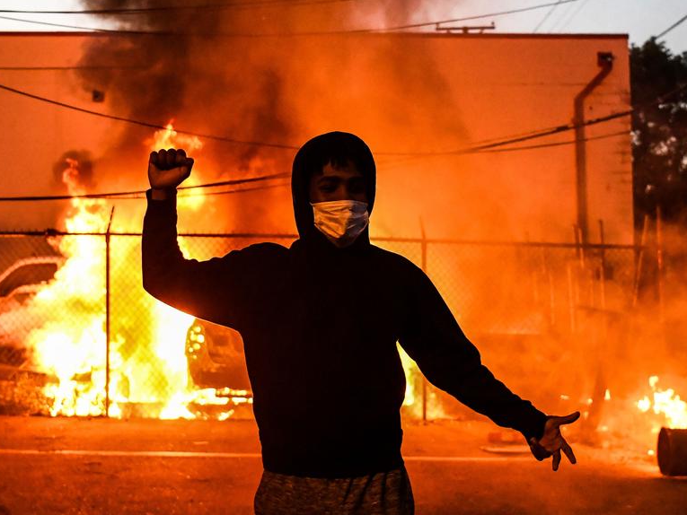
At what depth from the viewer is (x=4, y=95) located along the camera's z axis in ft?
65.1

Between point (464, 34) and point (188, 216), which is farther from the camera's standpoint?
point (464, 34)

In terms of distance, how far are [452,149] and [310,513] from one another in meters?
17.6

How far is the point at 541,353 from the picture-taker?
35.6ft

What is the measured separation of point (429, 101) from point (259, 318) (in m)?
17.5

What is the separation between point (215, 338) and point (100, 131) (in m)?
10.4

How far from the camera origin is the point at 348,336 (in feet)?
7.54

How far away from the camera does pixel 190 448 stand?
820cm

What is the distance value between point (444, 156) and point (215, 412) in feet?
34.2

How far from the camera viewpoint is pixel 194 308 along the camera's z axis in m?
2.40

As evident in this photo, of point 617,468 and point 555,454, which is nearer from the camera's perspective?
point 555,454

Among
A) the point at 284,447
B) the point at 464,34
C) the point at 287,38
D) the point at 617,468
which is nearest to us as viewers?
the point at 284,447

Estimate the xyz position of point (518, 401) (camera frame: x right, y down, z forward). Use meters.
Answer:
(0.52, 0.43, 2.52)

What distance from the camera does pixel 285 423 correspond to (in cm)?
228

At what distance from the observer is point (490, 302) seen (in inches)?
699

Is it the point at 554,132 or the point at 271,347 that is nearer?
the point at 271,347

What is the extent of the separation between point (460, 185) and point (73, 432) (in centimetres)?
1250

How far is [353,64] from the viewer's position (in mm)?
17656

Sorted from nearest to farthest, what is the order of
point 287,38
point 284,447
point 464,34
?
point 284,447, point 287,38, point 464,34

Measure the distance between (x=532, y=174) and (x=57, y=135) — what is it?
11.2m

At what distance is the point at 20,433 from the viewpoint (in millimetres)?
8634

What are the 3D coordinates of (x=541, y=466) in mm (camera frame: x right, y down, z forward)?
(1830, 1927, 7835)

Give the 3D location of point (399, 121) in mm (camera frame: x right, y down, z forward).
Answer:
(1214, -2974, 18605)
